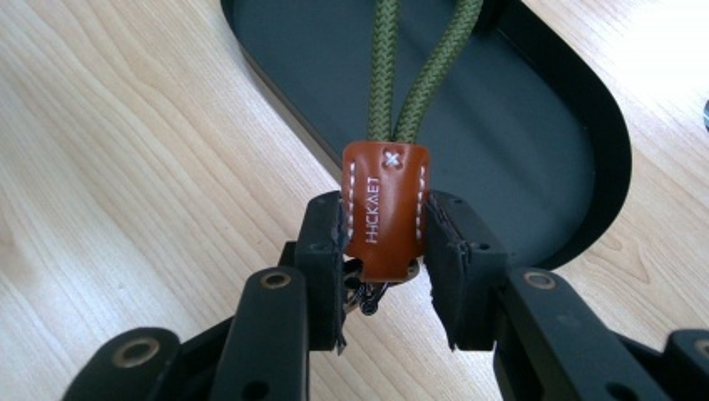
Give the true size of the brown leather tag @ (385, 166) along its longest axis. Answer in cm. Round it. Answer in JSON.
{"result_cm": 3}
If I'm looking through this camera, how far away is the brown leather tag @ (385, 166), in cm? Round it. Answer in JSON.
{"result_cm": 8}
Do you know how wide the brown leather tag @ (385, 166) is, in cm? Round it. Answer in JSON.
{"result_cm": 2}
